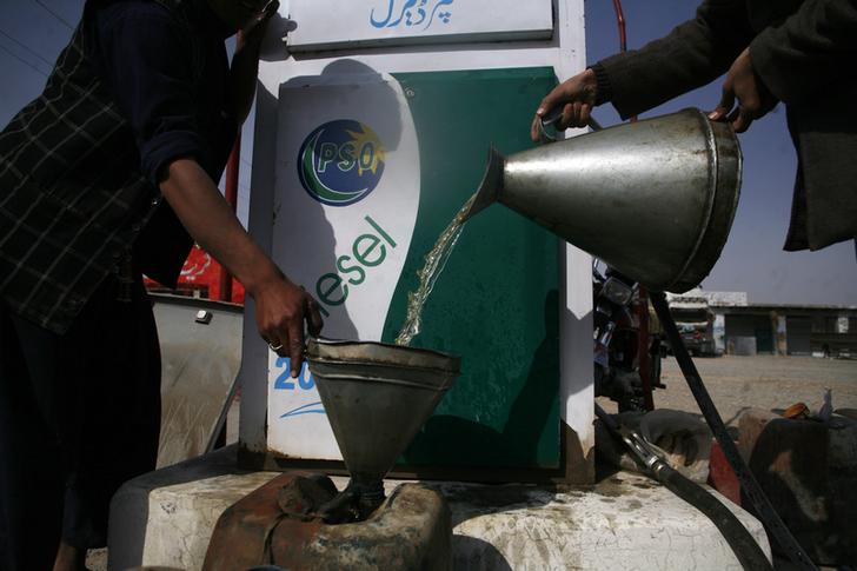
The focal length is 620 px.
Operator: How far does the green panel on pump lie from the point of view of this shot? In inches, please. Digits only.
Robot: 54.6
Operator: How far does the spot at pixel [311, 188] lie from the point of view of this shot? In inches, please. Digits only.
Robot: 58.2
Operator: How far does the spot at pixel [656, 164] lie from the point of view of this shot? In inches, please. Digits only.
Robot: 43.0
Operator: How far does the spot at pixel [839, 223] lie from the point of view of this shot? In inches, please. Digits only.
Robot: 40.0
Operator: How far does the spot at pixel [603, 240] lie from the point of view of this shot? In inches, please. Digits only.
Robot: 45.8
